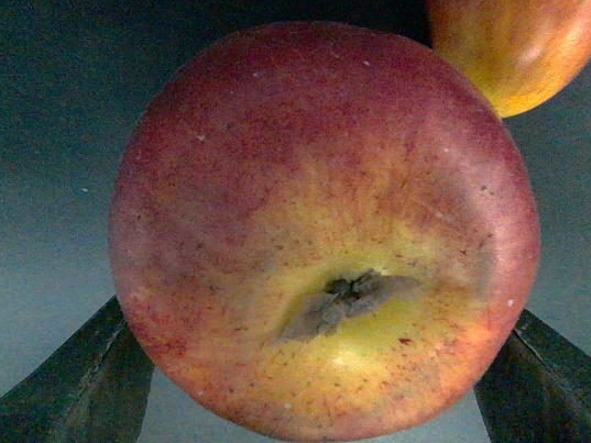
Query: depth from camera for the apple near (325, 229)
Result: 2.3 in.
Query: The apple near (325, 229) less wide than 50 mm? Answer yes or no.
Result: No.
